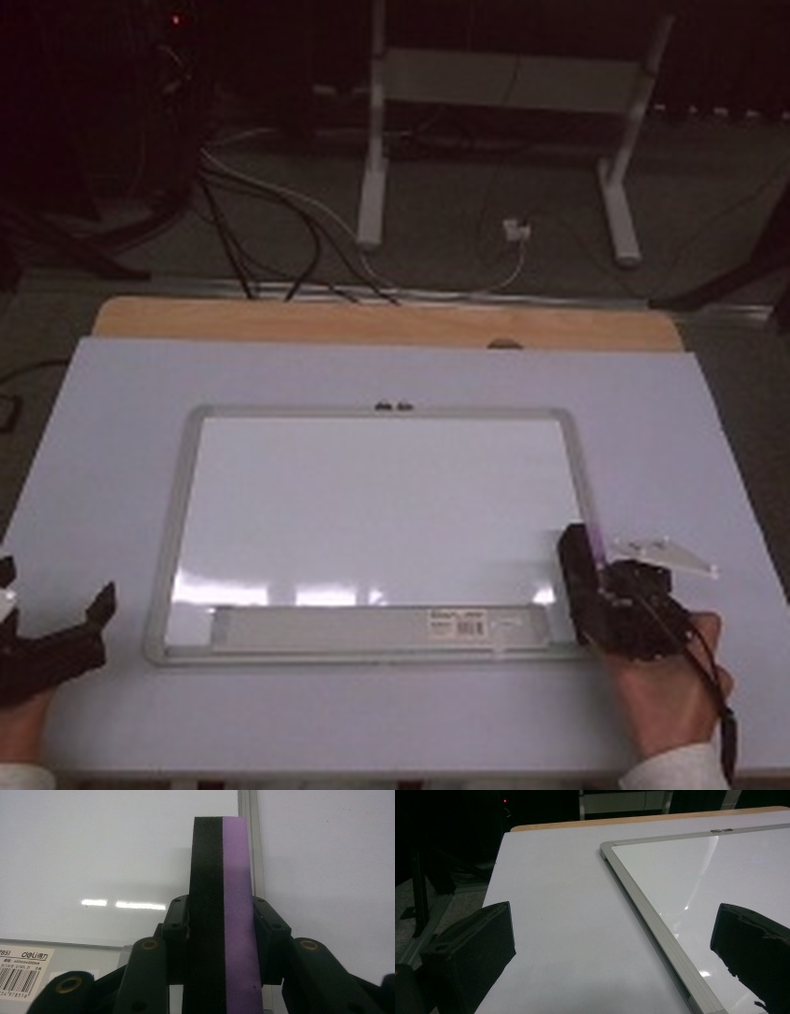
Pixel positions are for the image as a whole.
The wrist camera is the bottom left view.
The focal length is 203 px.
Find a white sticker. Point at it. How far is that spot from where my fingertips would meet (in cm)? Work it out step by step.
Where the fingertips would meet: pixel (213, 913), depth: about 11.2 cm
White sticker: pixel (22, 969), depth: about 13.1 cm
Forward = object depth - fingertip depth = 13.1 - 11.2 = 1.9 cm
Right of the fingertips: about -12.3 cm
Down from the fingertips: about 3.8 cm
Distance = sqrt(forward^2 + right^2 + down^2) = sqrt(1.9^2 + (-12.3)^2 + 3.8^2) = 13.0 cm
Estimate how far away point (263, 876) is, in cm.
15.7
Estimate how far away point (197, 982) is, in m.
0.08
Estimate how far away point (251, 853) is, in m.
0.16
